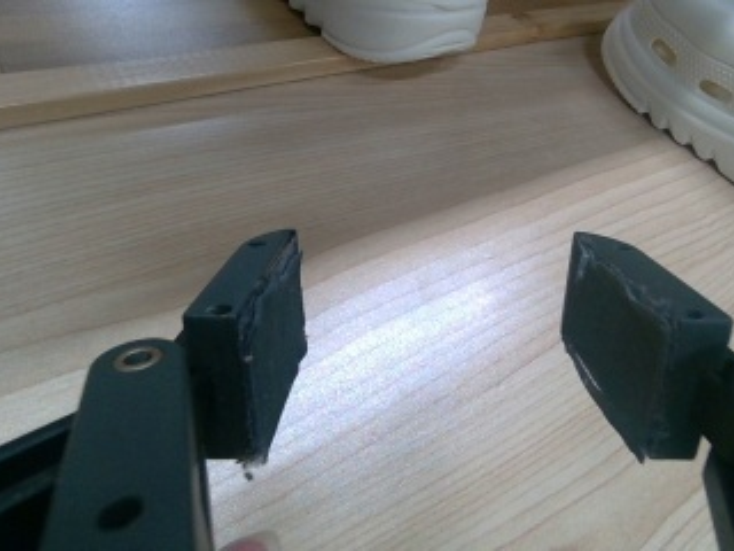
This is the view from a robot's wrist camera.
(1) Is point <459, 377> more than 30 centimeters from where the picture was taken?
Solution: nope
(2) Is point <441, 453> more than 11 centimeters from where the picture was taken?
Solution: yep
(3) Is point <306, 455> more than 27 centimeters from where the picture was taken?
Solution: nope
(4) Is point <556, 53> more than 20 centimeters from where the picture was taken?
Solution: yep
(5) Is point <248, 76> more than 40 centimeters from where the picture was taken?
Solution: nope
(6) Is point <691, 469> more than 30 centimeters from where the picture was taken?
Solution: nope
